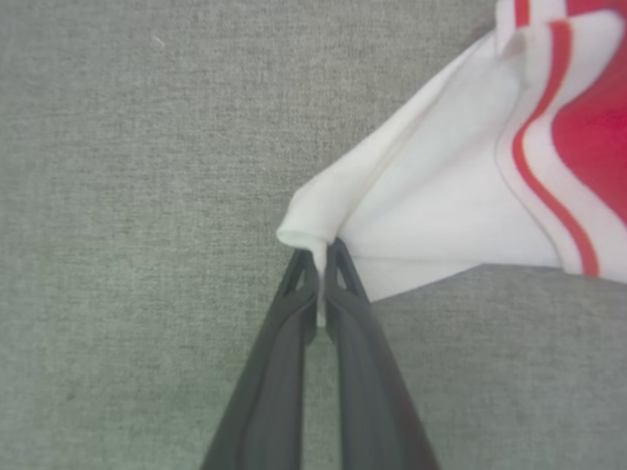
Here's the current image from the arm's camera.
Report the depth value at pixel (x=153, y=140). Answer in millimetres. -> 114 millimetres
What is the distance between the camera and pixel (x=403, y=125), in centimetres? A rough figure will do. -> 10 centimetres
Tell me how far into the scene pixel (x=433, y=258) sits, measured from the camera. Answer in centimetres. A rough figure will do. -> 10 centimetres
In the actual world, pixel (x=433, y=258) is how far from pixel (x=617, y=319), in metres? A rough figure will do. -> 0.07 metres
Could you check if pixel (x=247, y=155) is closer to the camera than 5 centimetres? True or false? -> false
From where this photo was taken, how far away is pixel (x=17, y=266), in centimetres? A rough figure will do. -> 12 centimetres
